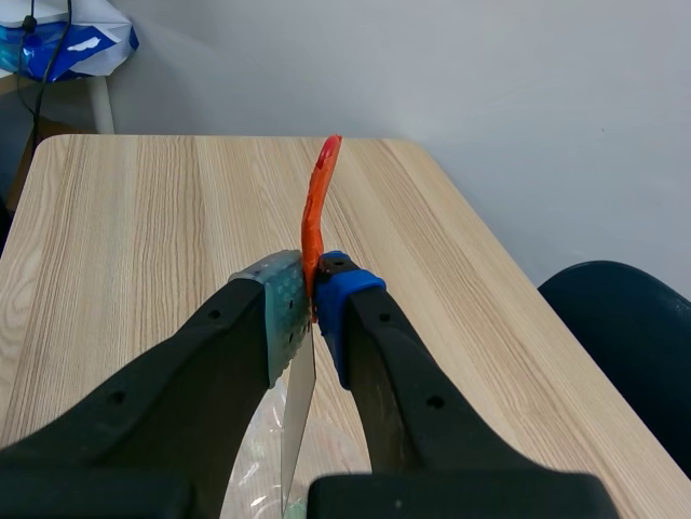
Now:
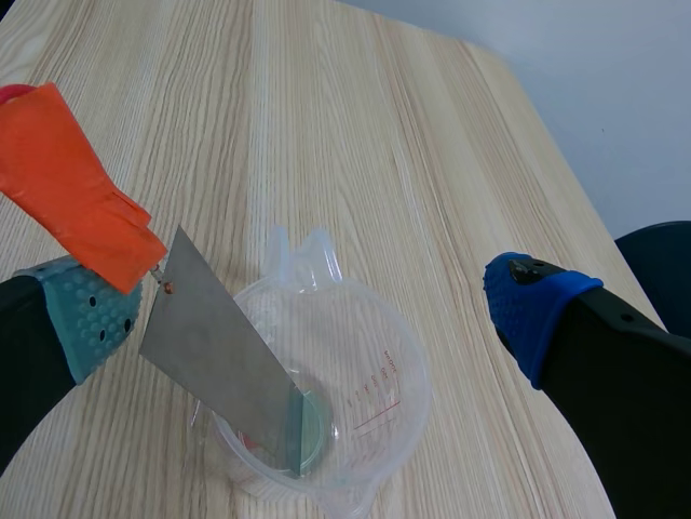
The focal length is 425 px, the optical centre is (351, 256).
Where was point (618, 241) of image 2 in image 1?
[540, 288]
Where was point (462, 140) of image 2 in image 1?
[393, 235]
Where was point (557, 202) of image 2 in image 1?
[483, 268]
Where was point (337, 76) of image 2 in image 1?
[278, 209]
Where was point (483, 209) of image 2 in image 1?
[419, 294]
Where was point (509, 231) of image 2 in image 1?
[444, 309]
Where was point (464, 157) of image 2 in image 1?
[397, 251]
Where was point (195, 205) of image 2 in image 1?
hidden
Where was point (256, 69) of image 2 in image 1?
[211, 224]
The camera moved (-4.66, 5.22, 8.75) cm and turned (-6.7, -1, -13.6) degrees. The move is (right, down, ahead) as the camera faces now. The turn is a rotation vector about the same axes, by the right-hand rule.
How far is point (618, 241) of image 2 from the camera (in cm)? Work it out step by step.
Same point in image 1: (540, 288)
Lens distortion: small
Without the rotation = (540, 288) rotated by (6.7, 1, 13.6) degrees = (540, 283)
Parallax in x = 540 - 618 = -78 px
Pixels from centre = 540 - 351 = 189 px
Depth = (focal length * move right - pixels from centre * move ahead) / parallax = (425 * (-4.66) - 189 * 8.75) / (-78) = (-1980.5 - 1653.75) / (-78) = -3634.25 / (-78) = 46.6 cm
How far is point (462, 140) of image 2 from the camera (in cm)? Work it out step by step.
Same point in image 1: (393, 235)
Lens distortion: small
Without the rotation = (393, 235) rotated by (6.7, 1, 13.6) degrees = (411, 197)
Parallax in y = 197 - 140 = 57 px
Pixels from centre = 197 - 256 = -59 px
Depth = (focal length * move down - pixels from centre * move ahead) / parallax = (425 * 5.22 - (-59) * 8.75) / 57 = (2218.5 - (-516.25)) / 57 = 2734.75 / 57 = 48.0 cm
